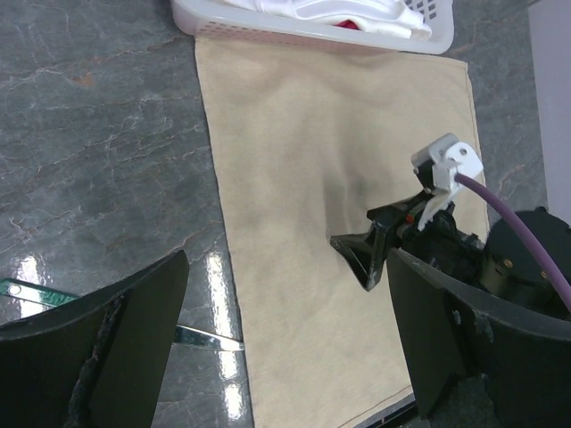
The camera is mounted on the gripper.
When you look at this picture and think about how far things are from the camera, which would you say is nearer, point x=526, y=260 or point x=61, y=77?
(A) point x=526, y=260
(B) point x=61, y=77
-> A
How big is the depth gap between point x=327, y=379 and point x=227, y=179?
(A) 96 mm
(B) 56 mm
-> B
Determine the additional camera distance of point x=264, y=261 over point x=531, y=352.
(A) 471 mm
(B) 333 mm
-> B
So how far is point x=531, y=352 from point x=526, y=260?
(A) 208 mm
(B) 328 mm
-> A
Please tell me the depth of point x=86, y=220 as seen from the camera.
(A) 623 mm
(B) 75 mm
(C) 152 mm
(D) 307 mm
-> D
